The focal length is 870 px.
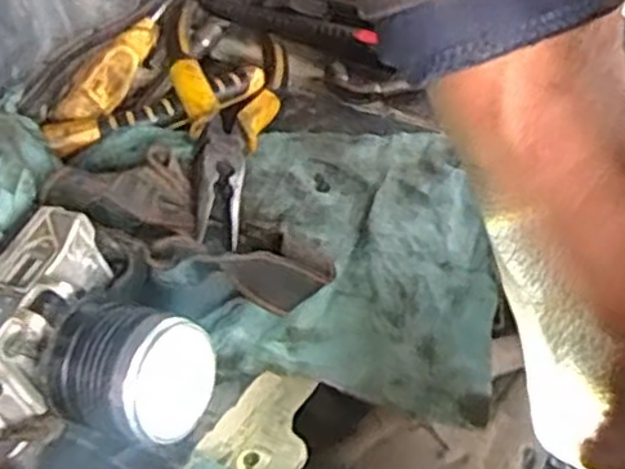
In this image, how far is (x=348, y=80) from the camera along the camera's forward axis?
0.458 meters

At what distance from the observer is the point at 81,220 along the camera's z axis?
31.7 centimetres

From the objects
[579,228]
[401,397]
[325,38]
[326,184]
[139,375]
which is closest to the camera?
[579,228]

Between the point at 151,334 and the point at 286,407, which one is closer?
the point at 151,334

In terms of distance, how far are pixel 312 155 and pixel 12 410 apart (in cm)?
18.7

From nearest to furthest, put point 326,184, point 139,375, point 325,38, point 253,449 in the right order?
1. point 139,375
2. point 253,449
3. point 326,184
4. point 325,38

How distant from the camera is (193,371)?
0.970 feet

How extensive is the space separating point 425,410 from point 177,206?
135 mm

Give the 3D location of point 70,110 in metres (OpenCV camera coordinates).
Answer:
(-0.120, -0.062, 0.425)

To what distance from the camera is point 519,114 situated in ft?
0.672

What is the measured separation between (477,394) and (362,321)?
0.055 meters

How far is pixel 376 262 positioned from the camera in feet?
1.181

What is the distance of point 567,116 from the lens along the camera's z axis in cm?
20.4

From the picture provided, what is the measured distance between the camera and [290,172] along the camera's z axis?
0.410m

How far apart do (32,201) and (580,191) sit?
225 mm

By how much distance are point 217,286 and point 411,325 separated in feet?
0.269

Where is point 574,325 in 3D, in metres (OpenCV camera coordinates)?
(0.062, 0.022, 0.210)

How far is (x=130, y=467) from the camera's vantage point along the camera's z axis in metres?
0.302

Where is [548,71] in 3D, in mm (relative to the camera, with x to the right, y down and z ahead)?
(56, -38, 205)

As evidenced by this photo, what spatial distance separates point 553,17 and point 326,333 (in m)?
0.169

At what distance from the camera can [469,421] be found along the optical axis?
349mm

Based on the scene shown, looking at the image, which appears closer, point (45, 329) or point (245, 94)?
point (45, 329)
